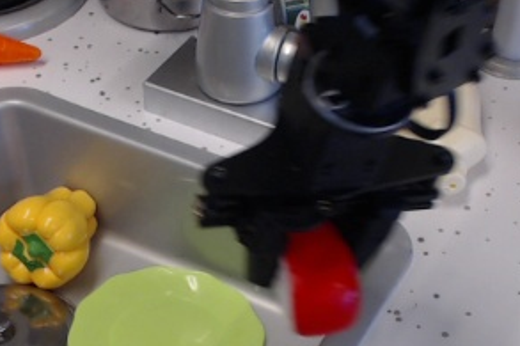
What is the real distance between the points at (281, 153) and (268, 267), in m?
0.052
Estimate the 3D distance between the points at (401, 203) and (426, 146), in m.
0.024
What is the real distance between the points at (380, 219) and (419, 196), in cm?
2.2
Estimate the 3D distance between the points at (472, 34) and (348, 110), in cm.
5.0
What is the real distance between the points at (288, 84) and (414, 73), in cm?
8.0
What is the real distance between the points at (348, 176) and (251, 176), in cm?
3.6
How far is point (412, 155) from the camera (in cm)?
42.2
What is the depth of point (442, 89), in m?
0.359
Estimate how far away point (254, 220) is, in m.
0.414
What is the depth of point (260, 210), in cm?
41.3
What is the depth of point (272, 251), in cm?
42.9
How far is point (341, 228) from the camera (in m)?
0.459
